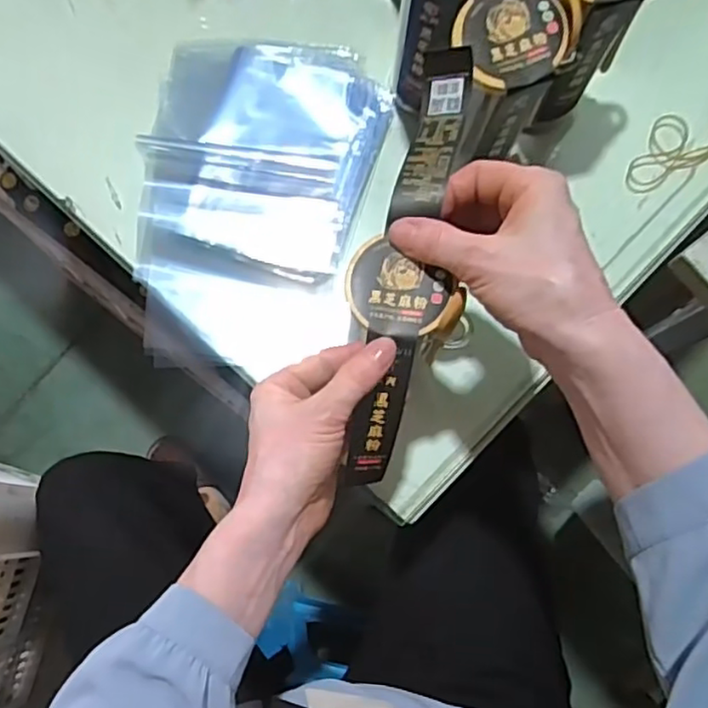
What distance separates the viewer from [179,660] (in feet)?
1.044

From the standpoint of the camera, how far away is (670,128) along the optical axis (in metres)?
0.587

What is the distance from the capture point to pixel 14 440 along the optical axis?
1066 mm

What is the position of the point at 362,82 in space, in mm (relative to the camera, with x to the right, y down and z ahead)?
(0, -202, 570)

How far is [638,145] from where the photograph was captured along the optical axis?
582 mm

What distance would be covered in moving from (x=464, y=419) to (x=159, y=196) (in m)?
0.307

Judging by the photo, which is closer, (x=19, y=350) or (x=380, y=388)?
(x=380, y=388)

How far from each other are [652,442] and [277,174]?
13.87 inches

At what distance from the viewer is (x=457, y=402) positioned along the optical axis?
53.3cm

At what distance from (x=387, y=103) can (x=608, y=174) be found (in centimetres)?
18.3

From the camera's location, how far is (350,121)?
1.849 ft

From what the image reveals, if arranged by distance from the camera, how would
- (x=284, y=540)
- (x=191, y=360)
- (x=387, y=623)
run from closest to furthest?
(x=284, y=540) → (x=191, y=360) → (x=387, y=623)

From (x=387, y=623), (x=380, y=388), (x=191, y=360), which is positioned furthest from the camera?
(x=387, y=623)

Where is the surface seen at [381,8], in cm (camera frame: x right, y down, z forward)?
(1.4, -26.7, 60.1)

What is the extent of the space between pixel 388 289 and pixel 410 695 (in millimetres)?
307

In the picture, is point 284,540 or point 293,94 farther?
point 293,94

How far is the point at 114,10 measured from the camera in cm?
60.5

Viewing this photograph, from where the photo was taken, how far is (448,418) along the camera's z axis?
0.528 m

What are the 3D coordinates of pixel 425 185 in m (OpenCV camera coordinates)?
(0.037, -0.091, 0.417)

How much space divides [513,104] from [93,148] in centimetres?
33.5

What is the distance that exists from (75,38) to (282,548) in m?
0.490

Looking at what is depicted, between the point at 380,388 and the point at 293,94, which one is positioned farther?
the point at 293,94

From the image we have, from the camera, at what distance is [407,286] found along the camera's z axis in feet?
1.347
